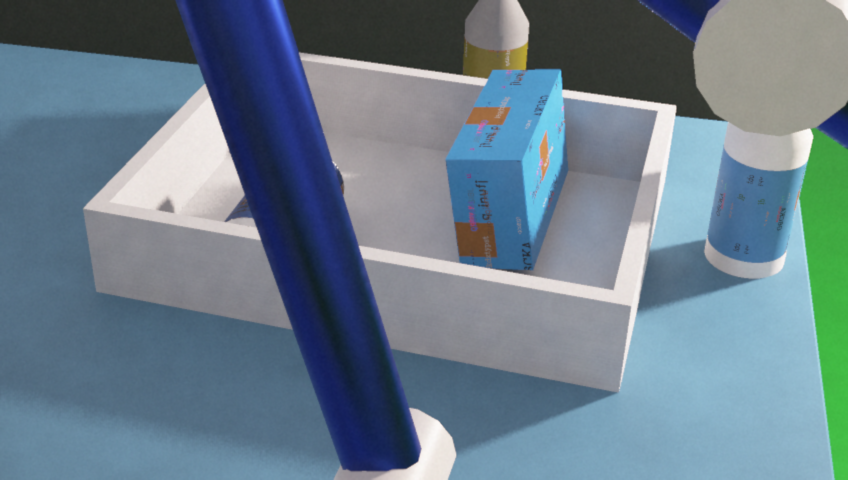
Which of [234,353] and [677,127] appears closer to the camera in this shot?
[234,353]

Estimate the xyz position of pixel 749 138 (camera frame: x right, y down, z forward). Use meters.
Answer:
(0.242, -0.076, 0.893)

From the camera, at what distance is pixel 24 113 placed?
115.3 cm

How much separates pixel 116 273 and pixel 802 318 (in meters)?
0.52

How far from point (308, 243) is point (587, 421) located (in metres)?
0.36

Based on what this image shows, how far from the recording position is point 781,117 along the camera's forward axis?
397mm

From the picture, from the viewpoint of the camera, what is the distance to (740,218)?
36.44 inches

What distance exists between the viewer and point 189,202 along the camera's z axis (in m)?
1.02

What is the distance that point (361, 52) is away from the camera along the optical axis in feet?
4.96

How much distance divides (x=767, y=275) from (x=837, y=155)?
1.74 m

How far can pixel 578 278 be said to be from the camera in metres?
0.94

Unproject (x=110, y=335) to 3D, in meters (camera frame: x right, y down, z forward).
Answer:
(-0.228, 0.069, 0.873)

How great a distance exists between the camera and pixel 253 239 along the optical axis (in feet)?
2.78

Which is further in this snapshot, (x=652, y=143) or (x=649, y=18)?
(x=649, y=18)

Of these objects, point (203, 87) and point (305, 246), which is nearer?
point (305, 246)

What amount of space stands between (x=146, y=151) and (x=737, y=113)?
0.64 meters

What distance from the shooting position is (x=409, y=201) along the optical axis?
40.54 inches
